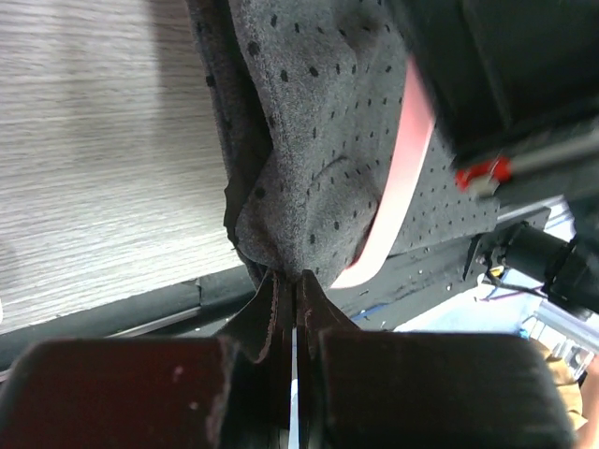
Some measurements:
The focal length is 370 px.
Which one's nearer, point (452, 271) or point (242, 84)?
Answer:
point (242, 84)
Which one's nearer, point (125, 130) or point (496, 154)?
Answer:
point (496, 154)
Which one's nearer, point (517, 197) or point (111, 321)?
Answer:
point (517, 197)
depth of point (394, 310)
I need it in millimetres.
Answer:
405
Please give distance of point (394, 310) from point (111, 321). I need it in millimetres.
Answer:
289
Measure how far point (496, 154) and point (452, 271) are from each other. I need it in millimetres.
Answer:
351
